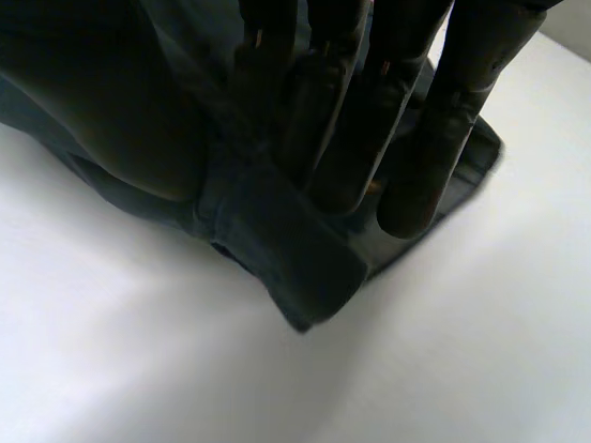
- Find the real distance, not the image one, between point [480, 425] and point [439, 159].
- 12.8 centimeters.
- Please tell me the depth of point [368, 105] as seen from the camera.
- 12.3 centimeters.
- I'm trying to tell which is farther from the camera, point [480, 425] or point [66, 381].
- Point [480, 425].
- From the camera's point of view, which is nearer: point [92, 349] or point [439, 159]?
- Point [439, 159].
